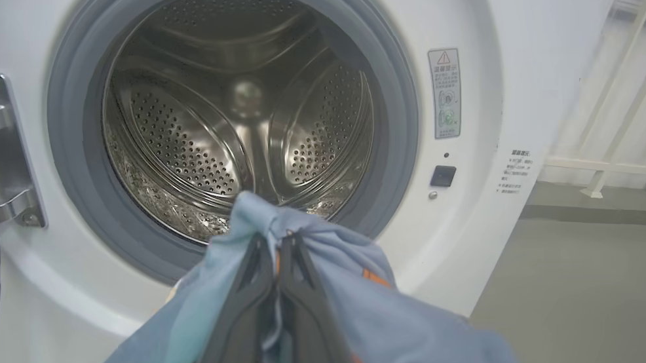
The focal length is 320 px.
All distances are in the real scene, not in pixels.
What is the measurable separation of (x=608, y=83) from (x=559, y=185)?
46.0 centimetres

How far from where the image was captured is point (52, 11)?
20.0 centimetres

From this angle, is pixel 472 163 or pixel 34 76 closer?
pixel 34 76

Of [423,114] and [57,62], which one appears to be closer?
[57,62]

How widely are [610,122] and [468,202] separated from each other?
4.656ft

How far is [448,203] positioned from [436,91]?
0.391 ft

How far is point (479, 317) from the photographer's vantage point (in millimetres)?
798

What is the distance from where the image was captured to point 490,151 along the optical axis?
0.318 metres

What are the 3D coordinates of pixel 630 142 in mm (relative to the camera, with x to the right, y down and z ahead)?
(1217, -155, 1378)

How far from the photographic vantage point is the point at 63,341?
0.315 meters

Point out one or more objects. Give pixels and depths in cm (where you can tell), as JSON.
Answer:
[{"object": "clothes", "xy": [430, 358]}, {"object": "open washing machine", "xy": [521, 18], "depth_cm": 26.6}]

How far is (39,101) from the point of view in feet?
0.732

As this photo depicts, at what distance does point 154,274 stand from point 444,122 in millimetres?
323

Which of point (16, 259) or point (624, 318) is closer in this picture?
point (16, 259)

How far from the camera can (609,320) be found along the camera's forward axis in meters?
0.873

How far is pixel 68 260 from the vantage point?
0.958 ft

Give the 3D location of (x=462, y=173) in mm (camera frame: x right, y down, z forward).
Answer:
(136, -7, 335)

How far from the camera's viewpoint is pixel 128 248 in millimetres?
305
